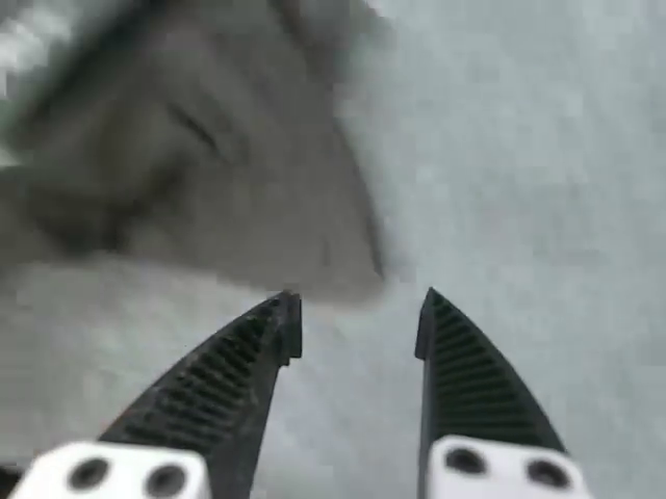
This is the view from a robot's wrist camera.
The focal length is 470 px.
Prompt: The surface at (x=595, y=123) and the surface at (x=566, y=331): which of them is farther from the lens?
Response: That would be the surface at (x=566, y=331).

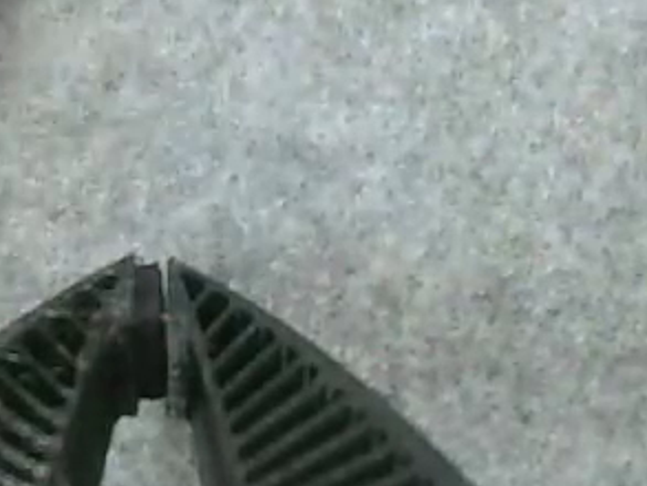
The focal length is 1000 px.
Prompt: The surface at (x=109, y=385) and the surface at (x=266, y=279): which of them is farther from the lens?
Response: That would be the surface at (x=266, y=279).

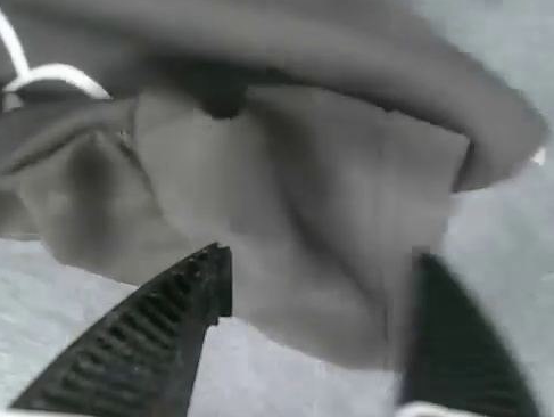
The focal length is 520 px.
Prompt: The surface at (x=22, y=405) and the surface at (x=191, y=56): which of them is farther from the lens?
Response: That would be the surface at (x=191, y=56).

